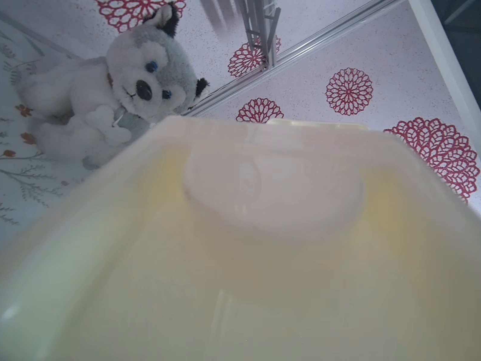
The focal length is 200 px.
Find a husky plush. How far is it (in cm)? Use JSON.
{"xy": [123, 91], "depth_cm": 25.5}
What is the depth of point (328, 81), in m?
0.800
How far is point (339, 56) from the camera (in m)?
0.788
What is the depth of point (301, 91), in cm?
82.0
